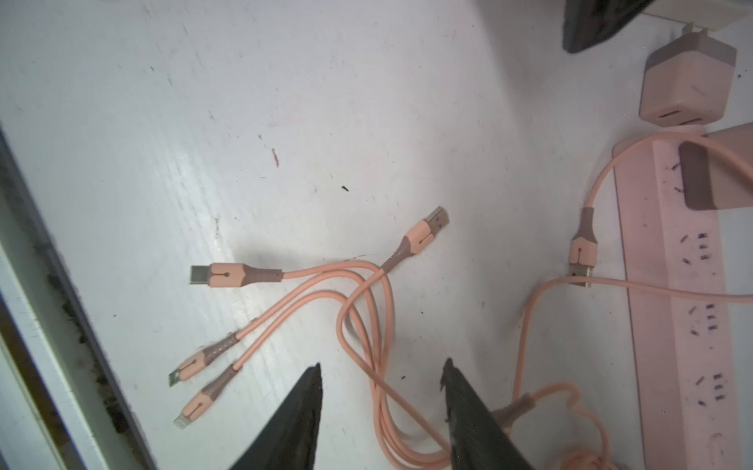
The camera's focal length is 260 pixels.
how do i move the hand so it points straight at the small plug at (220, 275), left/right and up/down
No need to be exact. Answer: Left by 3 inches and up by 1 inch.
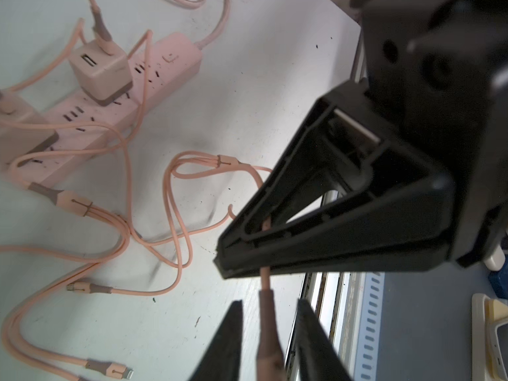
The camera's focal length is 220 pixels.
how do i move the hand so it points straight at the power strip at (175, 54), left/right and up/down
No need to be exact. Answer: Left by 5 inches and up by 4 inches.
